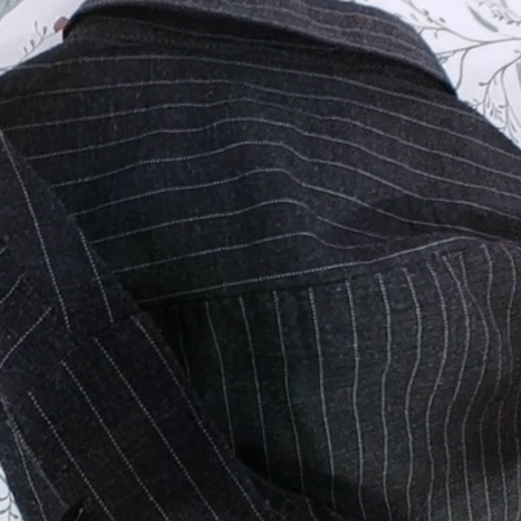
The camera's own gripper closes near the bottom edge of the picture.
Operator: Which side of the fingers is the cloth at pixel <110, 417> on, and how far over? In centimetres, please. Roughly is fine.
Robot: Left by 2 centimetres.
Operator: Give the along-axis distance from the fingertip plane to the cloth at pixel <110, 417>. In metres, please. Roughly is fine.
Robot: 0.02 metres.
